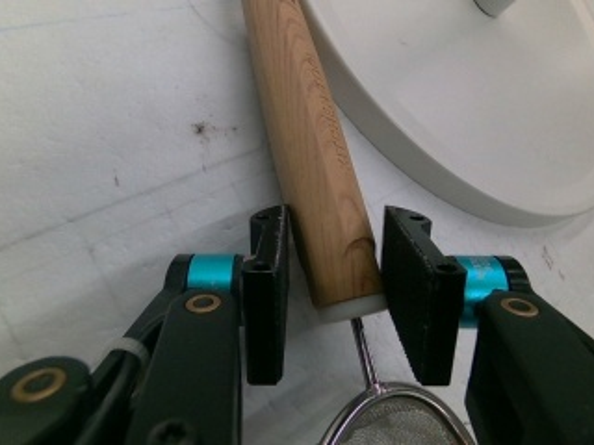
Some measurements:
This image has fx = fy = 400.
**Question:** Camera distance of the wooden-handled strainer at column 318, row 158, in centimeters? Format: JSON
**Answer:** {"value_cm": 9}

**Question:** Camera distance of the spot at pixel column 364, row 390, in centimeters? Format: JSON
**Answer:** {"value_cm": 11}

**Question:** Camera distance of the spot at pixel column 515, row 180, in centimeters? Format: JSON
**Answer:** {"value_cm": 15}

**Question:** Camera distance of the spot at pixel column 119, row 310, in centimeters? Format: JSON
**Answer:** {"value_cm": 9}

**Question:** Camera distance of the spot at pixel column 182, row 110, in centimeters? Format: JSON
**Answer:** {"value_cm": 11}

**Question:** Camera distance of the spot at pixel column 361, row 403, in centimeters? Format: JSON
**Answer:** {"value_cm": 10}

